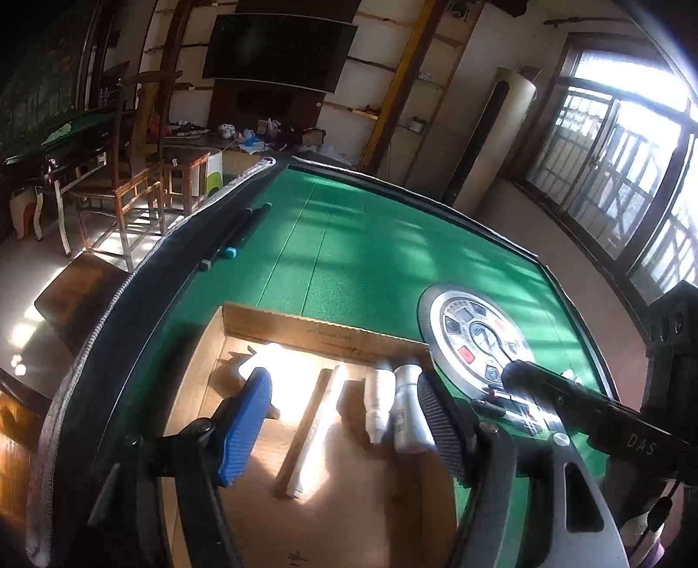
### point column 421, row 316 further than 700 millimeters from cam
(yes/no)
No

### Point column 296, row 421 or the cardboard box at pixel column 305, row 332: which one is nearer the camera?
Point column 296, row 421

